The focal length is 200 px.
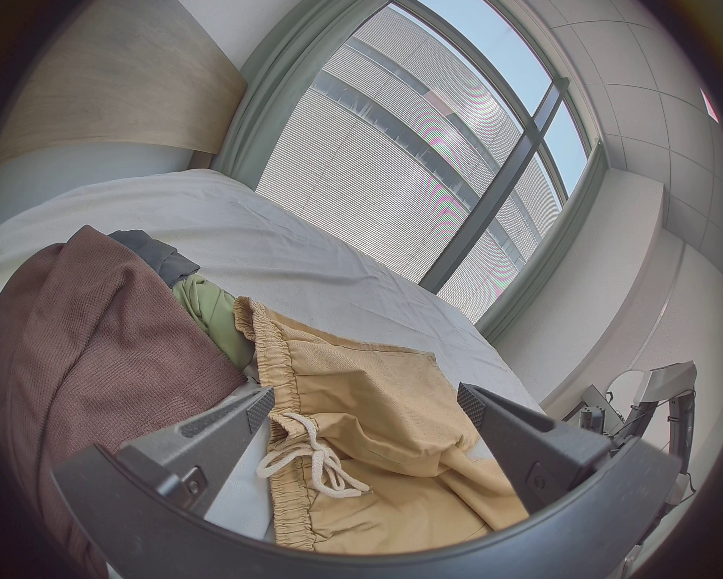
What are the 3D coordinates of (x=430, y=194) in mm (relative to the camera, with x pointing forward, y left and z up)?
(1185, -455, 626)

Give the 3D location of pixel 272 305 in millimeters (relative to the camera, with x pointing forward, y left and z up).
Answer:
(311, 149, -26)

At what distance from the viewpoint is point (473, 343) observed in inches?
35.61

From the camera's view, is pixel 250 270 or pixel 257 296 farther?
pixel 250 270

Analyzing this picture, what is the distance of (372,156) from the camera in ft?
3.254

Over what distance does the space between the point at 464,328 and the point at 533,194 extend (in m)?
1.350

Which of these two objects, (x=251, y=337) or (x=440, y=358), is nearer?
(x=251, y=337)

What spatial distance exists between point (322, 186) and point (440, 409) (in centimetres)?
112.9

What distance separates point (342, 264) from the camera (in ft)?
2.312

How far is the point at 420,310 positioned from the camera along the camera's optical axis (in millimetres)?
804

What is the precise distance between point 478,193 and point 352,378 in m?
1.621

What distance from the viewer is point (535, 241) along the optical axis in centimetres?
147.4

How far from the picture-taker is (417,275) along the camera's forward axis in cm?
148.2

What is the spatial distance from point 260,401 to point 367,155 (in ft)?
4.003

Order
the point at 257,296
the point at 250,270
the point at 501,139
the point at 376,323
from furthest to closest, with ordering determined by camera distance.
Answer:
the point at 501,139, the point at 376,323, the point at 250,270, the point at 257,296

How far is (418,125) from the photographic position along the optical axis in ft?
3.109

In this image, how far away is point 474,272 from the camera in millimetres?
1472

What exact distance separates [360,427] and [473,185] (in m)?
1.609

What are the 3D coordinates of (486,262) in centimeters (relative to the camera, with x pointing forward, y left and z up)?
(144.6, -103.4, 22.7)

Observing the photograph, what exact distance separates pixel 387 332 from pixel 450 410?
0.225m

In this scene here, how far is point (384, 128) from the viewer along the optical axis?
0.929 meters

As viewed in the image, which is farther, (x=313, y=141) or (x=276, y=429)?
(x=313, y=141)

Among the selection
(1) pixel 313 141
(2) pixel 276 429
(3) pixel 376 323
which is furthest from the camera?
(1) pixel 313 141
